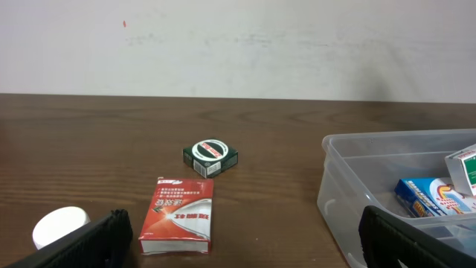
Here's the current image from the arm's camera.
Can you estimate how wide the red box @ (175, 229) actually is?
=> The red box @ (175, 229): about 7.0cm.
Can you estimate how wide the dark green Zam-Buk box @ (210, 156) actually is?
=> The dark green Zam-Buk box @ (210, 156): about 7.1cm.
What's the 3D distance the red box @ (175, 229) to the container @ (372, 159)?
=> Roughly 25.8cm.
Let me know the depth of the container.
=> Roughly 31.5cm from the viewpoint.
